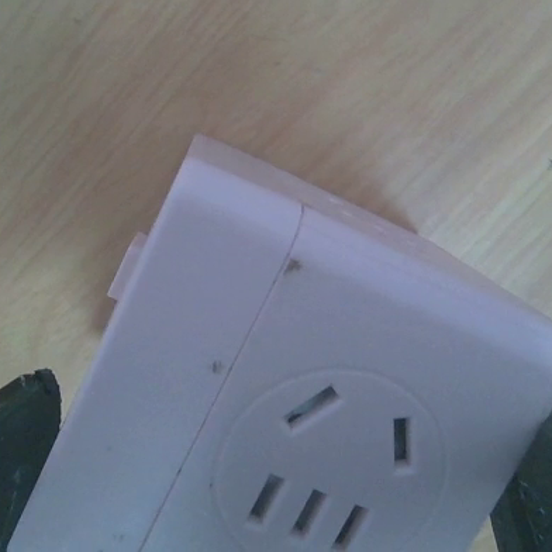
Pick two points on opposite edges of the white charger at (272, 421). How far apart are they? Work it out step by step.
True size ~ 5.8 cm
Opposite edges: (104, 340), (482, 523)
Size in the image = sqrt((482 - 104)**2 + (523 - 340)**2) = 420 px
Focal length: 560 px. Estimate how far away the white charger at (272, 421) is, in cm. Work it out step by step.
Distance from the camera = focal length * true size / size in the image = 560 * 5.8 / 420 = 7.7 cm
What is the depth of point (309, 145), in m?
0.122
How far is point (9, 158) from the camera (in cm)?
11.8
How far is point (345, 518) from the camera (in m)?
0.076
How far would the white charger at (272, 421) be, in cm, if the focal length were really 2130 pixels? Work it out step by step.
Distance from the camera = focal length * true size / size in the image = 2130 * 5.8 / 420 = 29.4 cm
